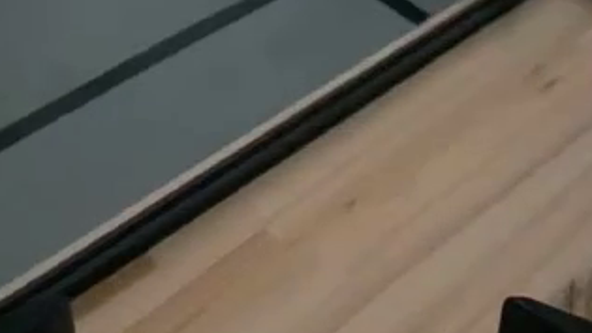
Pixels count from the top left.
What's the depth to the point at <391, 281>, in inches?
16.9

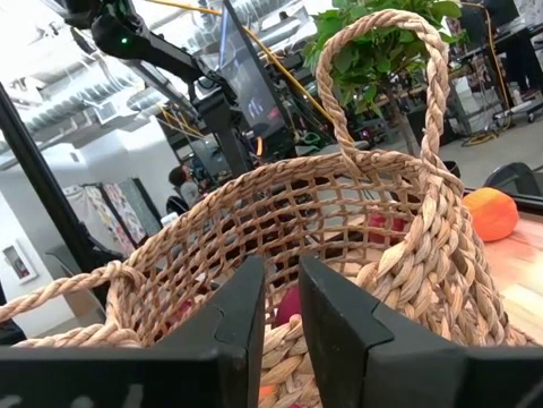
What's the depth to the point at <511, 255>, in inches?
18.9

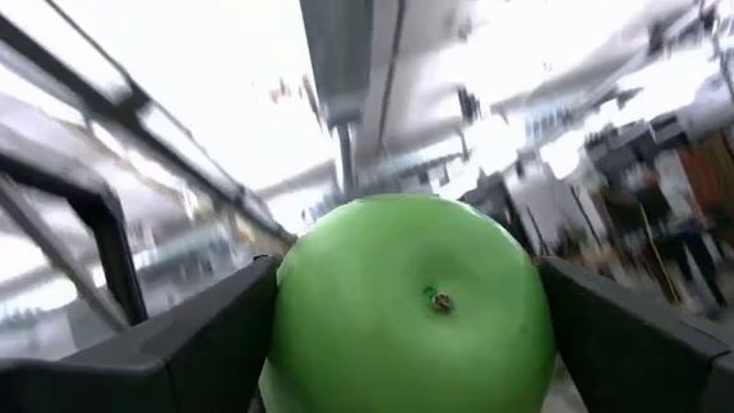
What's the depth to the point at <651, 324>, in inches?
2.7

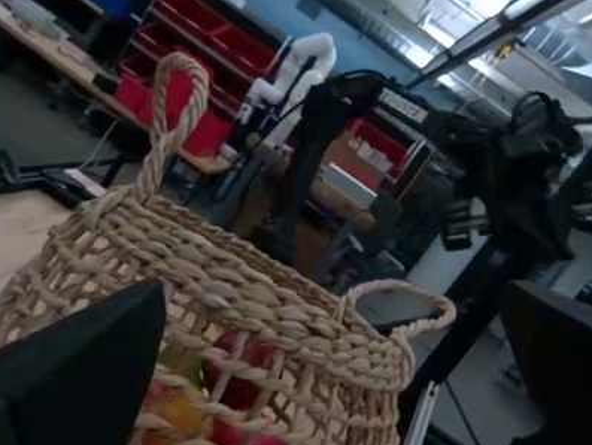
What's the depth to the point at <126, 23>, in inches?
169.7

